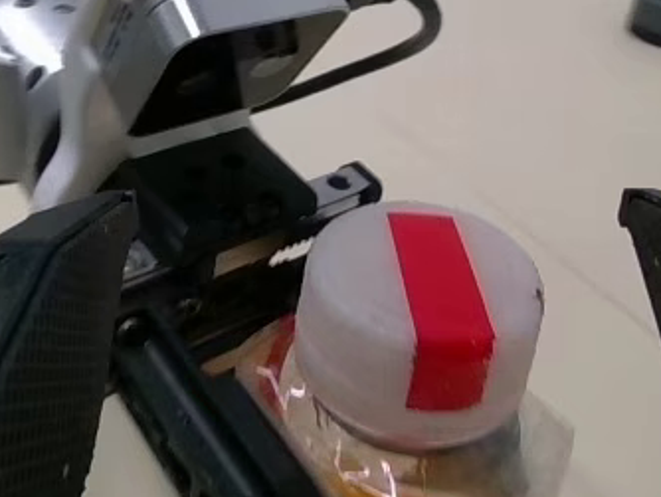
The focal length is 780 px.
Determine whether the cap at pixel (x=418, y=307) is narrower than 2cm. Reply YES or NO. NO
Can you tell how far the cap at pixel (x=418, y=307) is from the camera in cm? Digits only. 11.3
